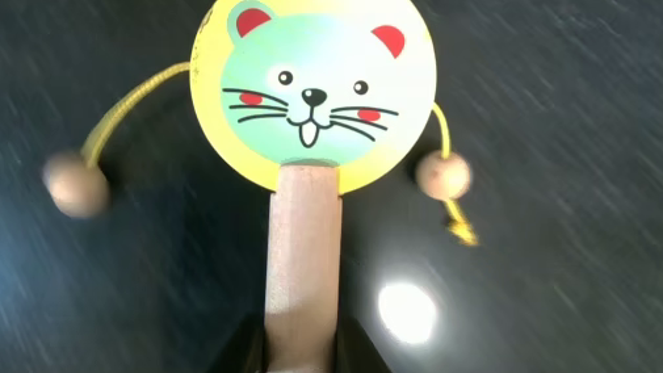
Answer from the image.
Query: What distance is point (x=531, y=34) from the camera at?
Result: About 113 mm
Query: What's the range from the camera to the cat-face rattle drum located at (x=315, y=88)? (Use N/A if it's out of view.)
Result: About 80 mm
